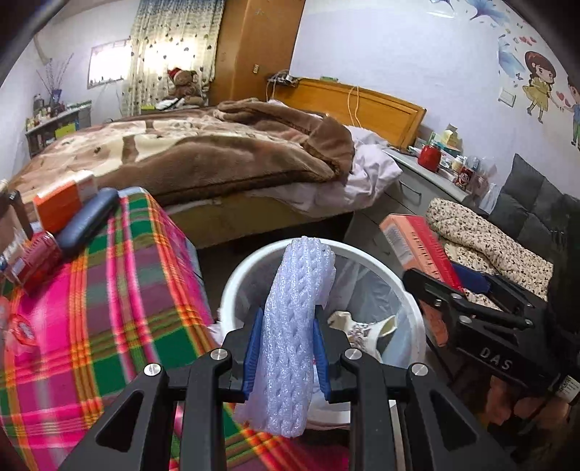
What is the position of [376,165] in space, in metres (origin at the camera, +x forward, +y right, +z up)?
(0.663, 0.298, 0.297)

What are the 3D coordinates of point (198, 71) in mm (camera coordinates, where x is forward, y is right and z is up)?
(1660, -955, 1965)

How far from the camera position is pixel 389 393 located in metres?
0.061

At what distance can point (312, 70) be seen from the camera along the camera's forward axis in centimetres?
137.0

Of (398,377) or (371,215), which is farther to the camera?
(371,215)

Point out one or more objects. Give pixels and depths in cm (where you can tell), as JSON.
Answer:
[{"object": "orange box", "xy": [61, 203]}, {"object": "plaid-covered table", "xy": [108, 326], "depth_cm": 16.1}, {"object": "white waste bin", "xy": [232, 290], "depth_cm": 22.7}, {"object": "dark case", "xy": [87, 221]}, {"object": "white foam net sleeve", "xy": [294, 326]}]

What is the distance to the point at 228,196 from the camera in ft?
1.987

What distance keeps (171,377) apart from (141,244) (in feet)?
0.806

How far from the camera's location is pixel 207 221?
60.3 cm

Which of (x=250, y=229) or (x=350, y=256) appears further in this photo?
(x=250, y=229)

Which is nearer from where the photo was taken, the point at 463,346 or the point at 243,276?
the point at 463,346

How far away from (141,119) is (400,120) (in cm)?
167.0

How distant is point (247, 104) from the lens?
3.525ft

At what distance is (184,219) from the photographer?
1.829 feet

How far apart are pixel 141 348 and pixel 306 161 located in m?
0.644

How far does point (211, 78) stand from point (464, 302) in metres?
2.739

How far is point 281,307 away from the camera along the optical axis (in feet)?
0.359

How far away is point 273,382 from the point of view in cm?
8.7
